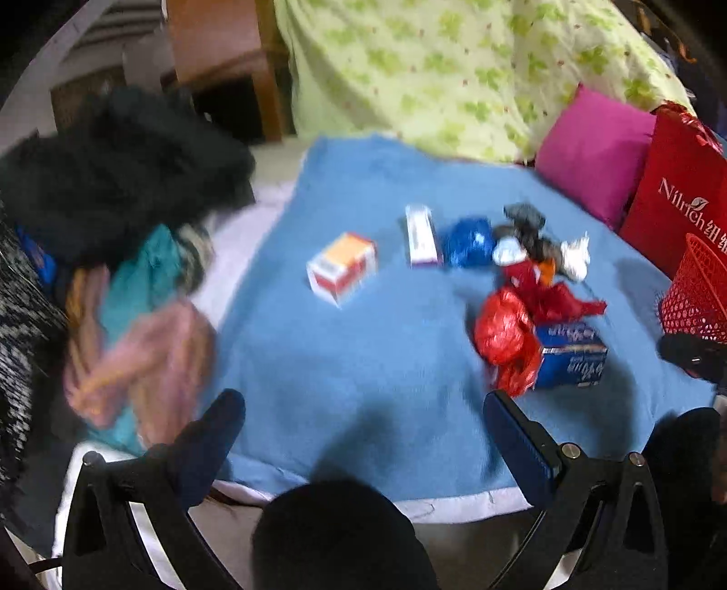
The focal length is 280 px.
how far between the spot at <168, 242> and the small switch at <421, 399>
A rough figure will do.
No small switch visible.
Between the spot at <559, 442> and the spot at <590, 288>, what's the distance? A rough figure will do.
0.26 meters.
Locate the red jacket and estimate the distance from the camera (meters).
Not visible.
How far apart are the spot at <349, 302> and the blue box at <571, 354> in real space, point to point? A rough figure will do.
0.26 meters.
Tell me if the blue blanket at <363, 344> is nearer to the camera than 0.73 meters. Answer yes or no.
Yes.
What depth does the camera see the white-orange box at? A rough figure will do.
0.31 meters.
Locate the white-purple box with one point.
<421, 236>
